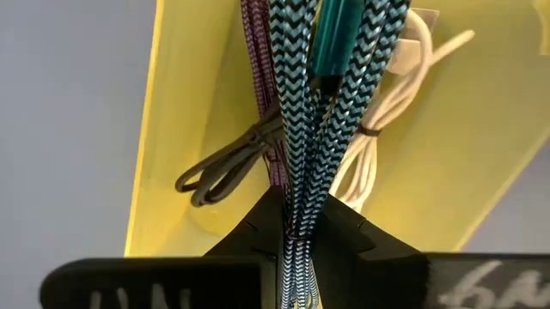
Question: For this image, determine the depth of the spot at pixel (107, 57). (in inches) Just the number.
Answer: 6.1

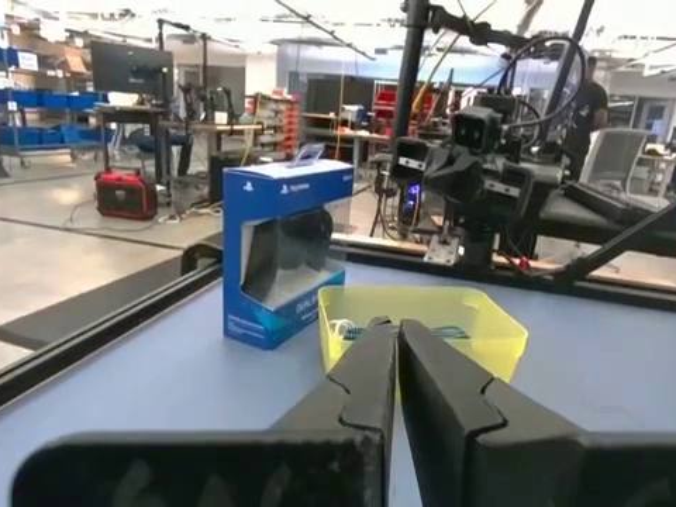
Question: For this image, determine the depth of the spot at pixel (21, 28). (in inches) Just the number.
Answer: 196.5

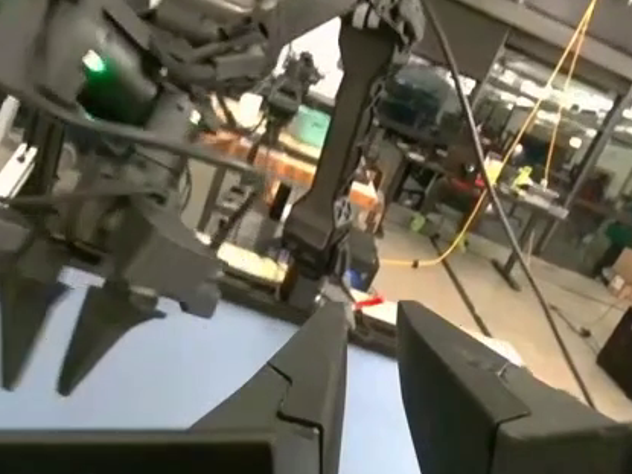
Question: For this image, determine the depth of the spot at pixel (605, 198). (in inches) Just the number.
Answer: 187.9

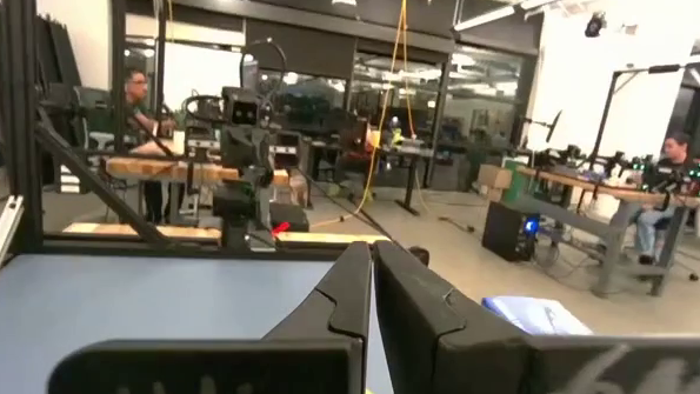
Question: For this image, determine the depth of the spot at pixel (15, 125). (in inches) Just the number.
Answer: 24.3

